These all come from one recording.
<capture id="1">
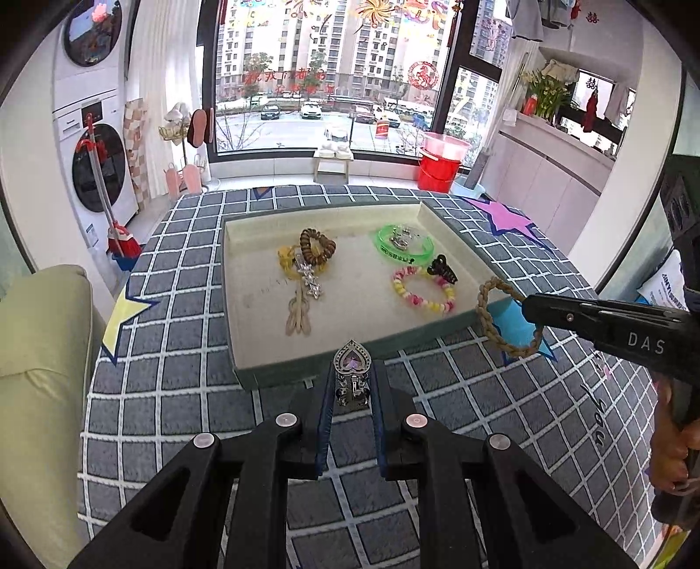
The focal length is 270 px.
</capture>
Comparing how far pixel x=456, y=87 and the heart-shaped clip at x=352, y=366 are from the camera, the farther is pixel x=456, y=87.
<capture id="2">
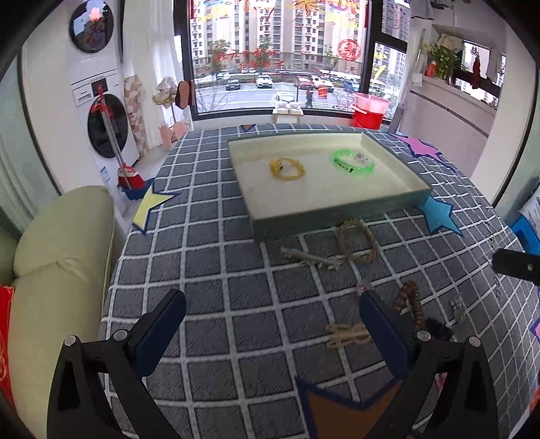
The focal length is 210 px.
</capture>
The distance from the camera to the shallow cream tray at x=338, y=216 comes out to 0.2 metres.
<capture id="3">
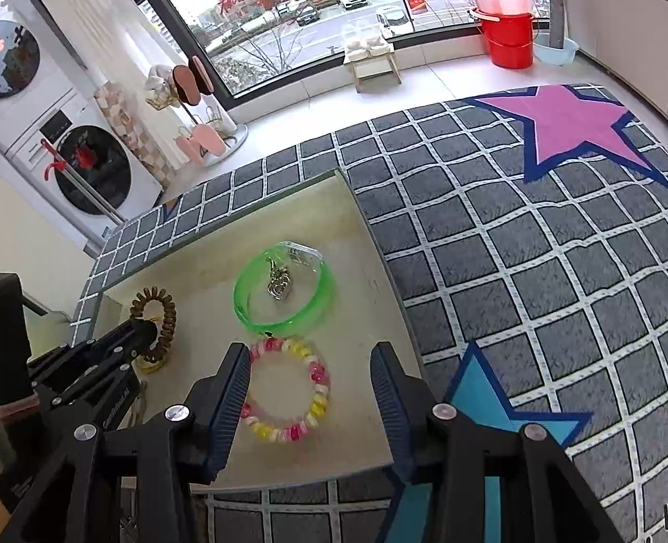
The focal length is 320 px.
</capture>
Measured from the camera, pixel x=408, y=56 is 1.5 metres away.
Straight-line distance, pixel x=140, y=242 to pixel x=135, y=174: 1.5 metres.
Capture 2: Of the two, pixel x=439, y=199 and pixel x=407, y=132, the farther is pixel x=407, y=132.
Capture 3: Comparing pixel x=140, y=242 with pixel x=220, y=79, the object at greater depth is pixel x=220, y=79.
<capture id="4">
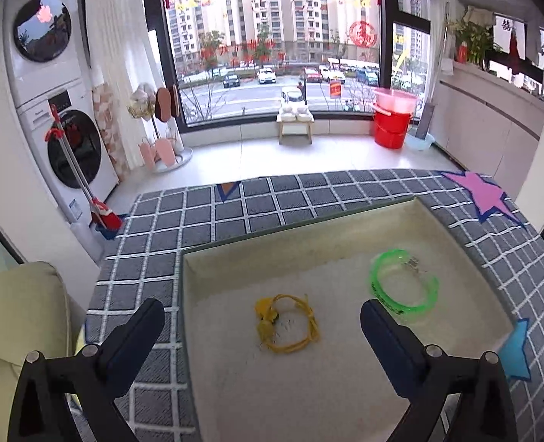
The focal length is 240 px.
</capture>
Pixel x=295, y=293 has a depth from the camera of 0.2 metres.
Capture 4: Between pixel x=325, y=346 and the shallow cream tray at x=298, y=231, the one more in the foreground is pixel x=325, y=346.
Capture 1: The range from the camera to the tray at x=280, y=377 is 0.2 metres.
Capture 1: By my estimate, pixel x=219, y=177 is 1.7 metres from the camera.
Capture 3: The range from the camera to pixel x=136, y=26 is 1.1 metres.
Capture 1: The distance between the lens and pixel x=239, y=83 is 1.3 metres.
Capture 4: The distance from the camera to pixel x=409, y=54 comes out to 1.4 metres.
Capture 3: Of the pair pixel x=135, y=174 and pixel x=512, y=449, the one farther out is pixel x=135, y=174.
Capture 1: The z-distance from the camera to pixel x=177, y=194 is 1.4 metres.
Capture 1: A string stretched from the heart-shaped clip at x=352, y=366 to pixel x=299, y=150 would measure 2.0 metres.
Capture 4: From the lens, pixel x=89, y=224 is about 1.1 metres away.
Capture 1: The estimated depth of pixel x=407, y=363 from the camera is 0.2 metres.
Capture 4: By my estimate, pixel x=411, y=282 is 0.2 metres from the camera.
